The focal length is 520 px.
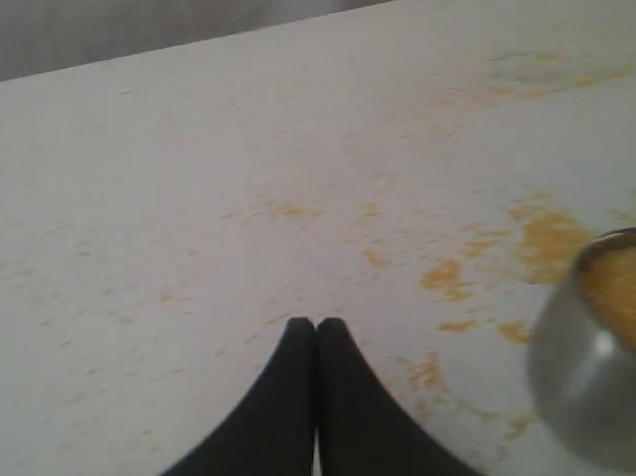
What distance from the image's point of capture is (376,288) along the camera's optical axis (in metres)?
0.30

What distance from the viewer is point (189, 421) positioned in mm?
247

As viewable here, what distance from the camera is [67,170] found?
39.7 cm

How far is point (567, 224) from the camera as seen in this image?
1.058ft

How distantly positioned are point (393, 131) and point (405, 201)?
8.2 centimetres

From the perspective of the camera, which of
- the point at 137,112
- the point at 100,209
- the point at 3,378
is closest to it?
the point at 3,378

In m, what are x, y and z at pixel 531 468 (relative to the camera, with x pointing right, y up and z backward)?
(0.089, -0.096, -0.225)

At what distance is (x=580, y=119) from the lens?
40.3 cm

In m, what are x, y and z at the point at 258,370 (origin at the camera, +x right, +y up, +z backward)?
(-0.030, -0.066, -0.264)

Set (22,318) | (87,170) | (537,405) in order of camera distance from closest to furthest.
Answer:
1. (537,405)
2. (22,318)
3. (87,170)

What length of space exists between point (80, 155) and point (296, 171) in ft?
0.58

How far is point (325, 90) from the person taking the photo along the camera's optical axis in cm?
45.6

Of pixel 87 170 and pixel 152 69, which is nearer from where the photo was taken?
pixel 87 170

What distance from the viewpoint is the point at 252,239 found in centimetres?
33.2

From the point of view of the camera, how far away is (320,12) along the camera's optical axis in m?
0.60

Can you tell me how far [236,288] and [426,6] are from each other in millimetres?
423

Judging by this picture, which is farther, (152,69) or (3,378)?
(152,69)

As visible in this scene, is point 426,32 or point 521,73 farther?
point 426,32

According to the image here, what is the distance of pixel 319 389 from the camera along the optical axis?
0.300 feet

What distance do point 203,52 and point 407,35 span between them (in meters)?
0.21

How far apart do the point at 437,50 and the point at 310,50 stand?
123mm

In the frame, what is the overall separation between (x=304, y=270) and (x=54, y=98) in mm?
325

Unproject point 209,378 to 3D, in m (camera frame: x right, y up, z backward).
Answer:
(-0.054, -0.070, -0.262)
